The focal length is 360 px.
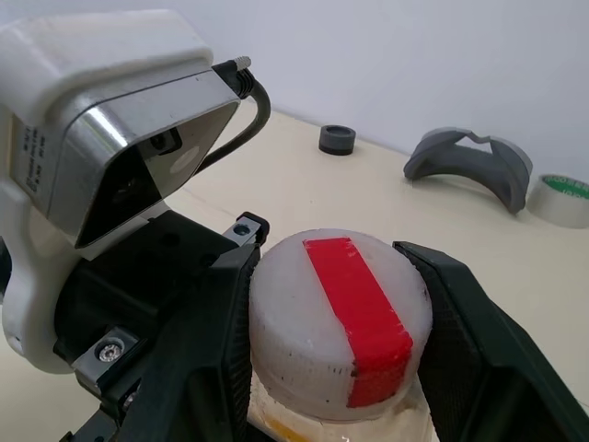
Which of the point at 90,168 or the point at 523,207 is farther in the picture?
the point at 523,207

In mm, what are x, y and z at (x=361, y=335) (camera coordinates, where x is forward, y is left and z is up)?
(64, -13, -20)

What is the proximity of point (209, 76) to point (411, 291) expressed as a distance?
63mm

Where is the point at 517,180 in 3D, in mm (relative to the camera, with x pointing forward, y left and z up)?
(477, -302, 54)

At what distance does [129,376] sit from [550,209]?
0.56 m

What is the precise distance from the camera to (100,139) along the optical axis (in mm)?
62

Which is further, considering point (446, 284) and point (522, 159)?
point (522, 159)

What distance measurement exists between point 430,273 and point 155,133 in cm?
6.2

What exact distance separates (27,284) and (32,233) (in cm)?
2.6

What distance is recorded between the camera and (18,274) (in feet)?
0.33

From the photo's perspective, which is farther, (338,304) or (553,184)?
(553,184)

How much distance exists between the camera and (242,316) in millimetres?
69

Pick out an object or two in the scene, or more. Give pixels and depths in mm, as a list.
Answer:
- cap (338,317): 67 mm

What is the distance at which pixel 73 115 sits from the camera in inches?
2.43

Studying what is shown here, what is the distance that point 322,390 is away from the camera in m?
0.07

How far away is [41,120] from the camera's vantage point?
0.204ft

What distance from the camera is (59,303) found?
113 millimetres

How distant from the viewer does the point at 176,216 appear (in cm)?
13.3
